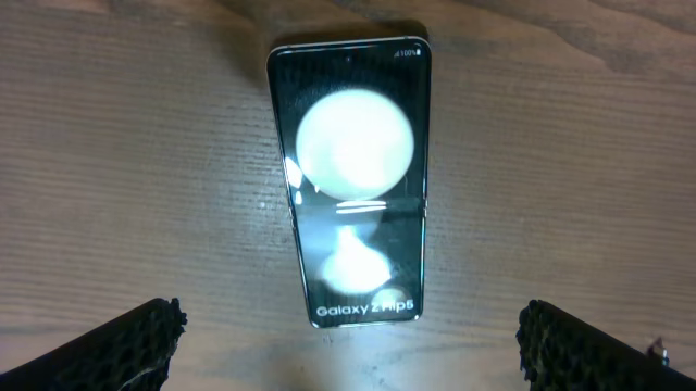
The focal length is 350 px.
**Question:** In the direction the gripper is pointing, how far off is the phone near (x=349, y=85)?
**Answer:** 8.9 cm

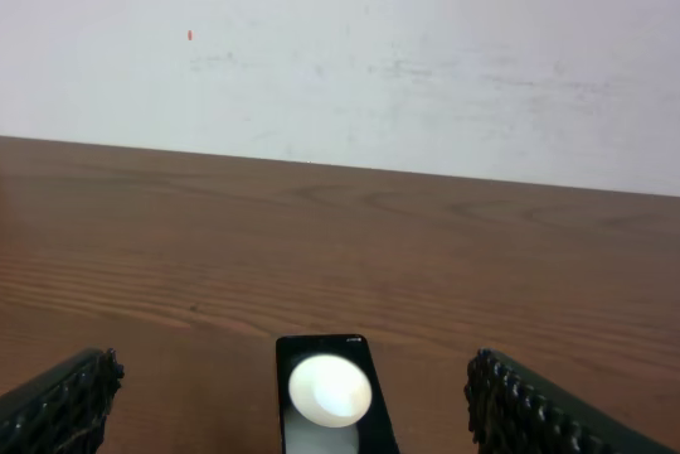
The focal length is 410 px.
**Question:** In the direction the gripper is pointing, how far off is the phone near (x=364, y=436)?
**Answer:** 9.5 cm

